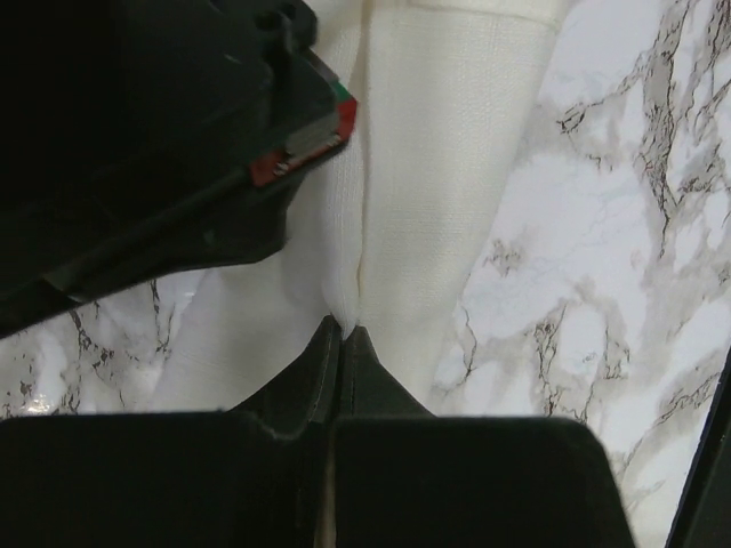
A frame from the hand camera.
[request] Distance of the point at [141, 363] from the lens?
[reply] about 16.3 cm
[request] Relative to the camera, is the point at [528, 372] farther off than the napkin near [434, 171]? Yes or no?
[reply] yes
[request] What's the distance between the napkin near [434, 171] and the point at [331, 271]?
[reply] about 4.8 cm
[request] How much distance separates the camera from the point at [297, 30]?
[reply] about 6.4 cm
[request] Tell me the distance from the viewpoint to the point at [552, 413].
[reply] about 21.3 cm
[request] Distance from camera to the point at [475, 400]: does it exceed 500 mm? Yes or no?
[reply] no
